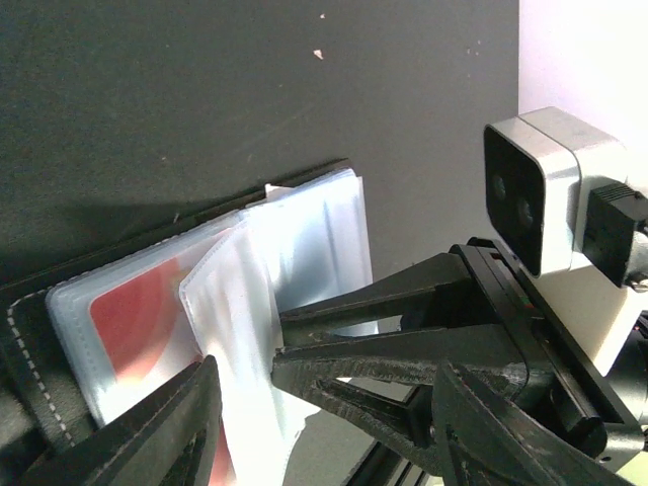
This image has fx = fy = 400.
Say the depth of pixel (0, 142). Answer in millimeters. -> 87
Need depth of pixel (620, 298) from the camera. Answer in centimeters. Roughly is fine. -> 12
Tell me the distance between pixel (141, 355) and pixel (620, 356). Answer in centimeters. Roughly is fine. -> 16
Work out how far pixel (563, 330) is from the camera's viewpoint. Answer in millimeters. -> 139
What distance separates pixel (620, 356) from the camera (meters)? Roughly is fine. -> 0.14
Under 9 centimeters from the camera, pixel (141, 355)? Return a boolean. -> false
